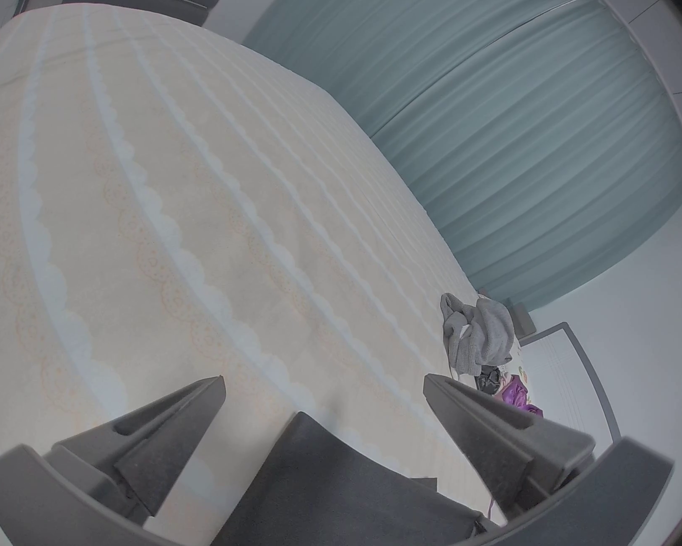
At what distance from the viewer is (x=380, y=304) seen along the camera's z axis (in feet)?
0.88

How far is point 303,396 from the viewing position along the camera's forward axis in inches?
5.33

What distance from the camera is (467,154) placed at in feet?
3.81

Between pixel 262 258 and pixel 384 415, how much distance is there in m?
0.18

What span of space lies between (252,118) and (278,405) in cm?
35.0

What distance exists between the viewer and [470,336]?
0.37 metres

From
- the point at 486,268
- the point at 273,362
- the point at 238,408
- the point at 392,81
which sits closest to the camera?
the point at 238,408

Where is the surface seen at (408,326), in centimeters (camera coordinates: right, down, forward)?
(9.4, 7.4, 29.5)

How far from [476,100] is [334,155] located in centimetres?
130.6

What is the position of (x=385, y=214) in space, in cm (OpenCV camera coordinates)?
(9.8, -12.9, 47.1)

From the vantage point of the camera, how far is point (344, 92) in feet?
4.13

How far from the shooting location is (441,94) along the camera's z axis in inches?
41.75

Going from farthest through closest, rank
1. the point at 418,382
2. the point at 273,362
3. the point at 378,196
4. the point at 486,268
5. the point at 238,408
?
1. the point at 486,268
2. the point at 378,196
3. the point at 418,382
4. the point at 273,362
5. the point at 238,408

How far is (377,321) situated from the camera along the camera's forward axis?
244 millimetres

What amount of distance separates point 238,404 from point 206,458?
35 millimetres

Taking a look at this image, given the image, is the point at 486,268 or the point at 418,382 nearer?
the point at 418,382

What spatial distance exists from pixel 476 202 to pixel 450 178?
0.746 ft

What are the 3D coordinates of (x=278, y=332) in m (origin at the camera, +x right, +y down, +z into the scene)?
(-0.044, 0.042, 0.146)

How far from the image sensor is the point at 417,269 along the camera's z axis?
451mm

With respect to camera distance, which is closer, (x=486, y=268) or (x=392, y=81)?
(x=392, y=81)

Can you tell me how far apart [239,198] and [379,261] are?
217 millimetres

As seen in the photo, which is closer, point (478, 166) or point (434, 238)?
point (434, 238)

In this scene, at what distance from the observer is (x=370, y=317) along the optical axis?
238 millimetres
